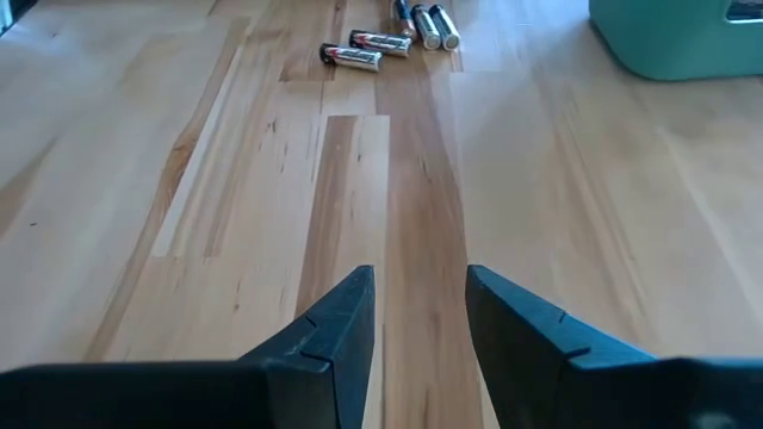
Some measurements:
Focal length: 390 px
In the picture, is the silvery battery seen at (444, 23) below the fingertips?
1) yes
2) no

2)

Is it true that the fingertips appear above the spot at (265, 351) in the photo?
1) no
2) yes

2)

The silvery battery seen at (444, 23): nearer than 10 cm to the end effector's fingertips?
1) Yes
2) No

2)

